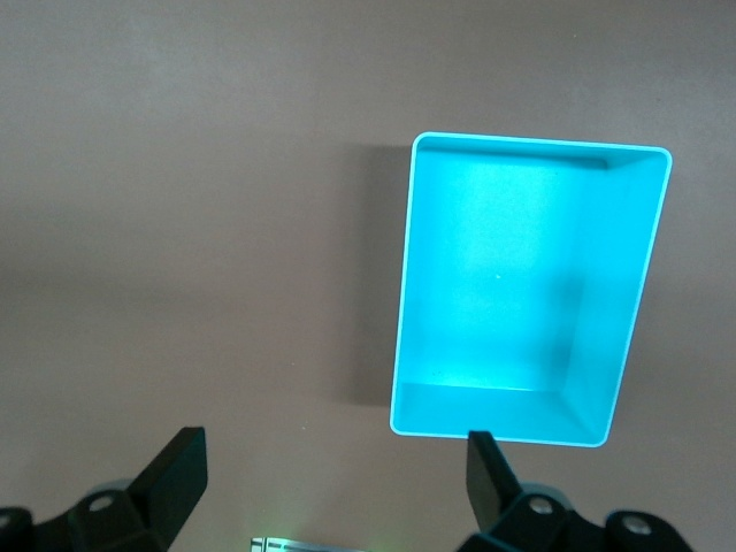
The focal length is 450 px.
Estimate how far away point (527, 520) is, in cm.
9.9
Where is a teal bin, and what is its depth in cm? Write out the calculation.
Pixel: (530, 232)
Edges: (402, 280), (639, 300)
Apparent size = sqrt((639 - 402)^2 + (300 - 280)^2) = 238 px
Physical size ≈ 25.3 cm
Depth = focal length * physical size / apparent size = 450 * 25.3 / 238 = 47.8 cm
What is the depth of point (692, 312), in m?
0.549
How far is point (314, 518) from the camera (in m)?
0.649
